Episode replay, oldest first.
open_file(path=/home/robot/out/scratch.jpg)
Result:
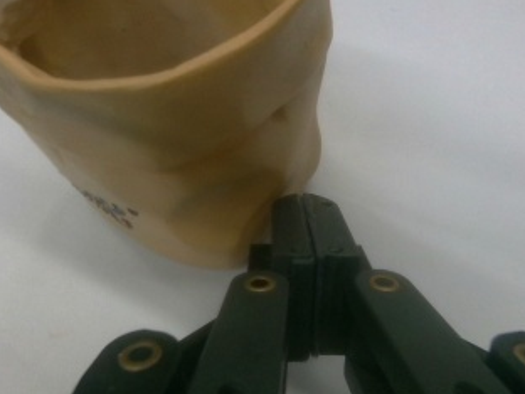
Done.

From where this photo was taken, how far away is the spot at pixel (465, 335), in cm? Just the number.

10.0

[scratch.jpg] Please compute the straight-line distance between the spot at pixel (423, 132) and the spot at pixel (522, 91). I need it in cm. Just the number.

4.6

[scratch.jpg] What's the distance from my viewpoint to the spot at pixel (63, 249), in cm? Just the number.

12.4

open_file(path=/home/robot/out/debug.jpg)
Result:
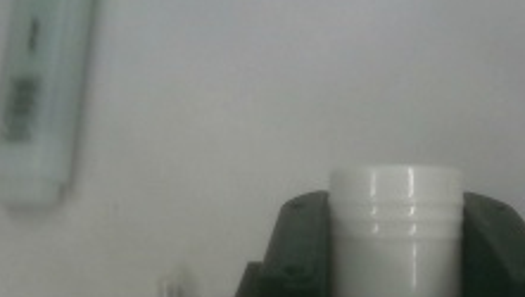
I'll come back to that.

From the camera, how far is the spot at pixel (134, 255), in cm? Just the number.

16.7

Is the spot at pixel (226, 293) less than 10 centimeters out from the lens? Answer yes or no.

no

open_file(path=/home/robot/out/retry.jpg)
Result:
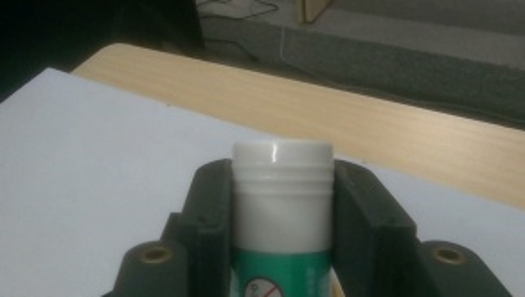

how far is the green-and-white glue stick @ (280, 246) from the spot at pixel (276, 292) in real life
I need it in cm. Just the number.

0.9

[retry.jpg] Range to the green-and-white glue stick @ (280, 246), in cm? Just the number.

7.3

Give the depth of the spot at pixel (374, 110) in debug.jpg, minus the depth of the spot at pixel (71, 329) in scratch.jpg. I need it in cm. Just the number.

5.2

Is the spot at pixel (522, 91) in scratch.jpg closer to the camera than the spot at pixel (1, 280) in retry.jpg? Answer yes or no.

yes

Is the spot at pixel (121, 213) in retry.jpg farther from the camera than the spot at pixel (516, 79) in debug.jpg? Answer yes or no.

yes

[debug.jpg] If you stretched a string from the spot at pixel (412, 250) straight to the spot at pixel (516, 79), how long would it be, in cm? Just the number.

10.8

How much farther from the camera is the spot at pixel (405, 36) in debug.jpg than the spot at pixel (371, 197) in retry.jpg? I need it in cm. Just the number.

9.1

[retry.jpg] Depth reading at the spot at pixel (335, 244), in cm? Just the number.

8.2

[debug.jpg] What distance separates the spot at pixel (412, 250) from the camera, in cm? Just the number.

7.1

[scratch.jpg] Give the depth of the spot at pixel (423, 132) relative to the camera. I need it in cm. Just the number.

13.6

